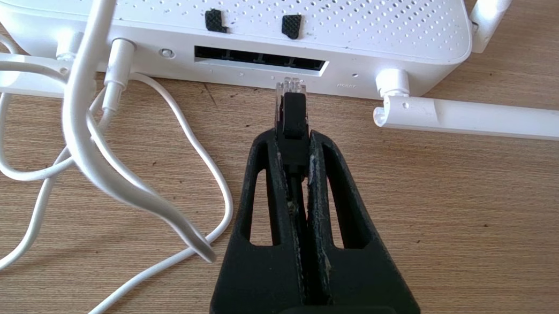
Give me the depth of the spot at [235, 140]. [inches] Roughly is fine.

6 inches or so.

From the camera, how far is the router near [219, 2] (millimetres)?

Depth: 142 millimetres.

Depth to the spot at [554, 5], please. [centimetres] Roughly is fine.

It's roughly 25 centimetres from the lens.

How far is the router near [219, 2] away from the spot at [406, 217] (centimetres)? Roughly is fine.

I get 13 centimetres.

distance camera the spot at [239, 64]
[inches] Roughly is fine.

Depth: 6 inches.

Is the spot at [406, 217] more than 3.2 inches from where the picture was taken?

yes

